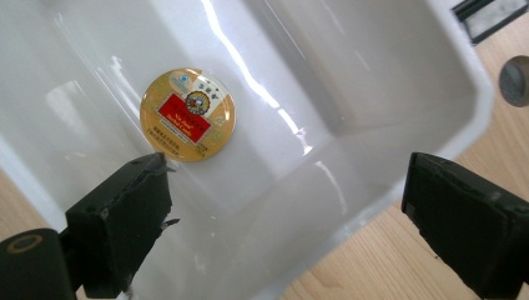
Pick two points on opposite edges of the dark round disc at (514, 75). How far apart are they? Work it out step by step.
Actual span ~ 4.6 cm
Endpoints: (514, 56), (514, 105)
Apparent span = 105 - 56 = 49 px
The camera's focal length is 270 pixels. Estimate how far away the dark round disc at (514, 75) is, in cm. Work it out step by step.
Depth = focal length * actual span / apparent span = 270 * 4.6 / 49 = 25.3 cm
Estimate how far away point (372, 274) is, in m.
0.248
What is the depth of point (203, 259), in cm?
22.4
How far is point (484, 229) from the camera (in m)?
0.063
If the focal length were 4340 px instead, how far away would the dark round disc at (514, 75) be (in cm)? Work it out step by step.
Depth = focal length * actual span / apparent span = 4340 * 4.6 / 49 = 407.4 cm
